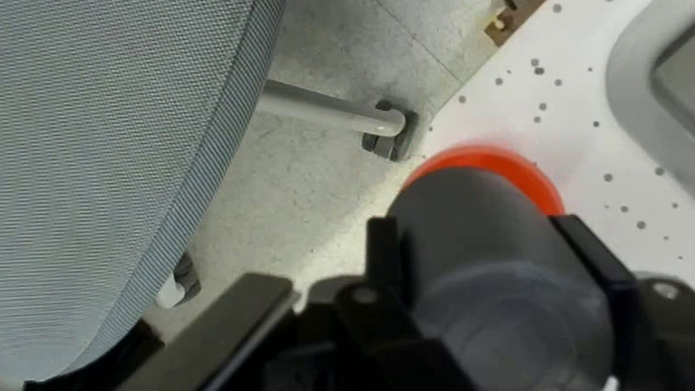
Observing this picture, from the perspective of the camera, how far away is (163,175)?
16.13 inches

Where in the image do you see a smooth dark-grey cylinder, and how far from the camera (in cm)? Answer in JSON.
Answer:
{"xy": [507, 305], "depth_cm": 13.1}

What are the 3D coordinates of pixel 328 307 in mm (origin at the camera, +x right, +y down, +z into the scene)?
(-4, 21, 130)

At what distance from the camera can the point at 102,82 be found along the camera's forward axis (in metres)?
0.40

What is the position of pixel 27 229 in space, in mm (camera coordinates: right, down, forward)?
(-202, 21, 439)

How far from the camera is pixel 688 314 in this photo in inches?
4.63

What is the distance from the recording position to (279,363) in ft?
0.37

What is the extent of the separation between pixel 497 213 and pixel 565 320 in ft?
0.10

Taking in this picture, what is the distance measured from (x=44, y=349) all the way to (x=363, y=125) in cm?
37.9

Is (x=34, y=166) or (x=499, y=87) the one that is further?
(x=34, y=166)

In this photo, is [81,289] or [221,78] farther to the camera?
[81,289]

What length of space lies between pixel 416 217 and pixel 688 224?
5.59 inches

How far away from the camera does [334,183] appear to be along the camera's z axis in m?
0.86

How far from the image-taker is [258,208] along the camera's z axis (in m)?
0.90

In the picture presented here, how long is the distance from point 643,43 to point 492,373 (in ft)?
0.50

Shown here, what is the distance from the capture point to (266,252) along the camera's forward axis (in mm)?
916

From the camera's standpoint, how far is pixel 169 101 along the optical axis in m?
0.40

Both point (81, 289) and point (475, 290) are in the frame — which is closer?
point (475, 290)
